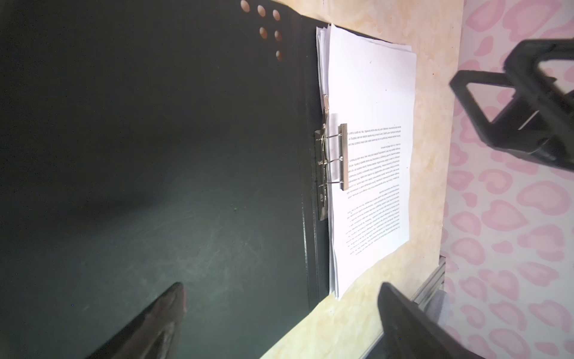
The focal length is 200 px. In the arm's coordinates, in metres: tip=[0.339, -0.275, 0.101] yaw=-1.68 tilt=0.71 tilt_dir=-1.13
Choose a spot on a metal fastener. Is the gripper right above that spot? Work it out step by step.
Metal fastener: pixel (341, 156)
Spot straight below the gripper: (213, 234)
Offset right in the picture ≈ 0.142 m
Offset up in the picture ≈ 0.060 m
Picture right, in the arm's axes = (cos(yaw), sin(yaw)) = (cos(-1.68), sin(-1.68)) = (-0.109, -0.994)
Picture up, in the arm's axes = (-sin(yaw), cos(yaw)) = (0.994, -0.109)
Move = offset right × picture right + offset up × picture up = 0.142 × (-0.109, -0.994) + 0.060 × (0.994, -0.109) = (0.044, -0.148) m
Target = tip + move = (0.339, -0.275) + (0.044, -0.148) = (0.383, -0.423) m
Distance to move = √(0.044² + (-0.148)²) = 0.154 m
Lined up (within 0.02 m)? 0.154 ≥ 0.02, so no
